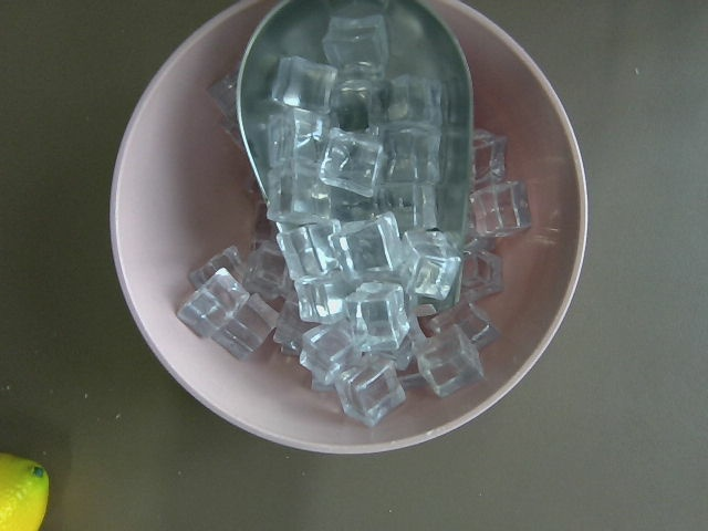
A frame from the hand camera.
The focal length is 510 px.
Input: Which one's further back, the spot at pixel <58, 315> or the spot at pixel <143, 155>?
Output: spot at pixel <58, 315>
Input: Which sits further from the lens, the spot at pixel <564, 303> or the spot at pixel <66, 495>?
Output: spot at pixel <66, 495>
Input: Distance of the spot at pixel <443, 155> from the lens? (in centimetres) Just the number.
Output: 22
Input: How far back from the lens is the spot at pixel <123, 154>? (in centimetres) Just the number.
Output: 22
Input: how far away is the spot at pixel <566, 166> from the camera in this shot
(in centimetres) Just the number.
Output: 22
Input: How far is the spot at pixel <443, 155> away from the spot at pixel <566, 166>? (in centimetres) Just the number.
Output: 5
